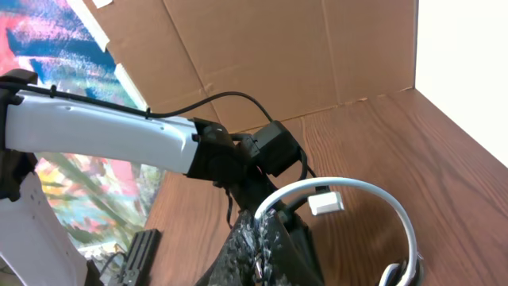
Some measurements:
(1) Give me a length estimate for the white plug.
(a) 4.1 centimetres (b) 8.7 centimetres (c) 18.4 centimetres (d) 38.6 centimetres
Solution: a
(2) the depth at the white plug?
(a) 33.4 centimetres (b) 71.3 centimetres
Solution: a
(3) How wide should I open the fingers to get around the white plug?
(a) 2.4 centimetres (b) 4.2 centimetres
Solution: a
